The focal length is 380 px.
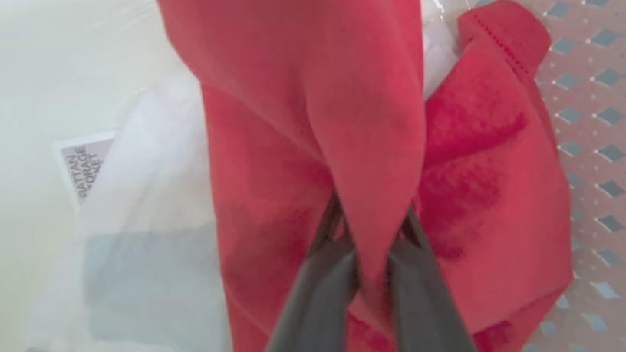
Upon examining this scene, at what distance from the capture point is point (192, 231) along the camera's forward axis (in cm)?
17.2

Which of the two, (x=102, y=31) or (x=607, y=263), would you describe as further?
(x=102, y=31)

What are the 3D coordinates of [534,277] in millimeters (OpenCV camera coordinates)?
(73, 34, 113)

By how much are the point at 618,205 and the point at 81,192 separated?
207mm

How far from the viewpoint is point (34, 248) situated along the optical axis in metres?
0.177

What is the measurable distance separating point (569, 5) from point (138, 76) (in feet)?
0.535

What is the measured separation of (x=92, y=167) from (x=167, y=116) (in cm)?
4.0

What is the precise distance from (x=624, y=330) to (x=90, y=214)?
204 millimetres

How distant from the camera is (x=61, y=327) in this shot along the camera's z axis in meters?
0.170

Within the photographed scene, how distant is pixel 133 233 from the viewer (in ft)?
0.560

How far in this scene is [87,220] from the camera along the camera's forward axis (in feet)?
0.554

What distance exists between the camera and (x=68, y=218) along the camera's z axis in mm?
176

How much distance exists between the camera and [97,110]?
16.7 cm

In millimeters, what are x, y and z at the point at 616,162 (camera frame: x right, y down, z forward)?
(97, -4, 105)

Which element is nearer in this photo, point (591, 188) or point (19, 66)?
point (591, 188)

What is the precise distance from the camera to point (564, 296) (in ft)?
0.428

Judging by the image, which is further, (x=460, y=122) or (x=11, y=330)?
(x=11, y=330)
